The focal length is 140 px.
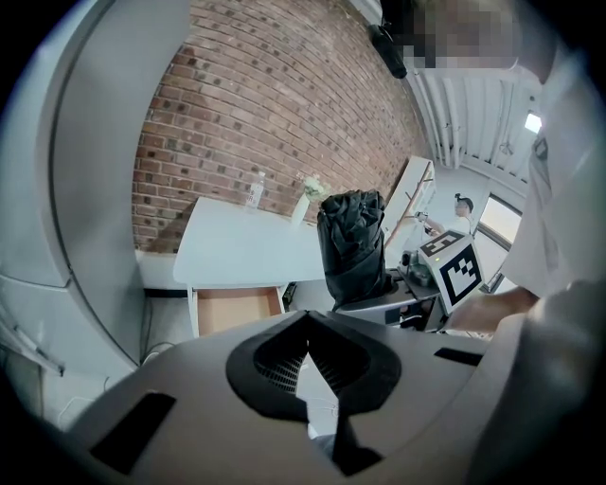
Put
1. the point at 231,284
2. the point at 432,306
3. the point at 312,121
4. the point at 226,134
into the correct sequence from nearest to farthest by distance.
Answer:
the point at 432,306, the point at 231,284, the point at 226,134, the point at 312,121

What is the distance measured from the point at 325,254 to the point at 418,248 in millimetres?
140

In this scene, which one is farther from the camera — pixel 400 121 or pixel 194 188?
pixel 400 121

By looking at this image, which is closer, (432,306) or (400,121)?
(432,306)

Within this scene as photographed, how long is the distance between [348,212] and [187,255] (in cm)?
37.9

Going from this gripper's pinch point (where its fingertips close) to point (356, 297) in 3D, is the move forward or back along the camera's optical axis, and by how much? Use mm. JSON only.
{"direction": "forward", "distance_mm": 48}

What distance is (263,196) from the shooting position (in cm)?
84.9

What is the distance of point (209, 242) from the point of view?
383 millimetres

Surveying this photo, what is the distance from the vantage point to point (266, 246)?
1.725 ft

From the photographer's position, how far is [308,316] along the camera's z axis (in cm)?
10.0

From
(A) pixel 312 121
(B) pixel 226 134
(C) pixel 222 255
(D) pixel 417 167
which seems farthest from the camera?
(D) pixel 417 167

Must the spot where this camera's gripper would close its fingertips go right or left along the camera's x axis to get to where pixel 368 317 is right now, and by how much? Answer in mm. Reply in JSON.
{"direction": "right", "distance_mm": 61}

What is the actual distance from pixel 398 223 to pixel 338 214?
1.368 meters

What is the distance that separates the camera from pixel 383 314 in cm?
13.4

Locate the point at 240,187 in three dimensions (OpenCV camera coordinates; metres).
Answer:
(-0.364, -0.314, 0.745)

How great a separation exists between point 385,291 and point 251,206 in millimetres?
719

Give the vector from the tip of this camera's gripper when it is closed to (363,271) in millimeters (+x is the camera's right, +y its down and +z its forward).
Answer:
(53, -23, 34)

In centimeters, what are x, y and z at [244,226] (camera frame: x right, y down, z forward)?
(-25.9, -6.7, 58.5)

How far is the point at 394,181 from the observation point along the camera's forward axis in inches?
59.52

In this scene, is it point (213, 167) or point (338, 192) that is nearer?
point (213, 167)

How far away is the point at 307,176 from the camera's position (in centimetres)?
92.8

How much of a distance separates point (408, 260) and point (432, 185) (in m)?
2.267

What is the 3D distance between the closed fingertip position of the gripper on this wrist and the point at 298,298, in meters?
1.180

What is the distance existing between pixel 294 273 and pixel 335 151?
3.028 ft

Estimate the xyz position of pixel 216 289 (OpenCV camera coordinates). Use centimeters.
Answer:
(-30.3, 16.1, 43.1)

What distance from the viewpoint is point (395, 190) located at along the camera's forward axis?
1506 mm

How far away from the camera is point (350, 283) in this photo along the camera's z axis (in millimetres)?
149
